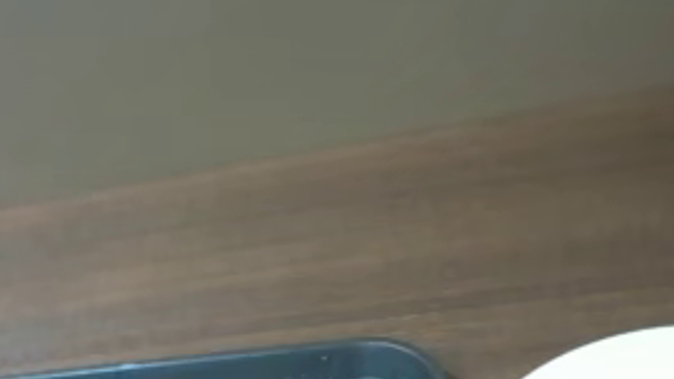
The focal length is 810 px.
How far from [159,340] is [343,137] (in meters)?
0.24

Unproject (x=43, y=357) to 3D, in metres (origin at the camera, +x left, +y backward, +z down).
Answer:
(0.172, -0.480, 0.099)

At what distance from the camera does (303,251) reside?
51.4 cm

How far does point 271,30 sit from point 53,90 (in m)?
0.18

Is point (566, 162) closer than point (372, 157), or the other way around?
point (566, 162)

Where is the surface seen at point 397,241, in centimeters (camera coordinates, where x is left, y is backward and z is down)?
(-3.8, -49.4, 3.2)

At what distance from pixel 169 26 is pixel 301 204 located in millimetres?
170

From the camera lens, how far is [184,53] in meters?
0.61

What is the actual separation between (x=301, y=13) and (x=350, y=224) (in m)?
0.17

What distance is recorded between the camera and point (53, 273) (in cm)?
57.4

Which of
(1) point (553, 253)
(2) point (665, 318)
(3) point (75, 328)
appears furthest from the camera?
(3) point (75, 328)

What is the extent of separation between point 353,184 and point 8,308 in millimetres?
248

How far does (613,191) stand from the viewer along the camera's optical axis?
1.574 feet

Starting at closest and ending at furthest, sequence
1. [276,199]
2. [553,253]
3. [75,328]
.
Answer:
[553,253]
[75,328]
[276,199]

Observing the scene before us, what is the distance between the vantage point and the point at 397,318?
42.7cm

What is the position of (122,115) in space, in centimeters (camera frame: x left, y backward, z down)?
(17.0, -64.4, -6.0)

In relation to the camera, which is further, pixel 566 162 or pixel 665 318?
pixel 566 162

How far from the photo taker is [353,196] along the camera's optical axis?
0.56 m

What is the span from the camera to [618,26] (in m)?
0.57

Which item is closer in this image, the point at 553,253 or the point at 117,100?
the point at 553,253

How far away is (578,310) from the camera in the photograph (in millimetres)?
394

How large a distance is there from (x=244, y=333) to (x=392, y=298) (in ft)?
0.28

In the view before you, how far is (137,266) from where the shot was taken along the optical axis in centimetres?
55.4
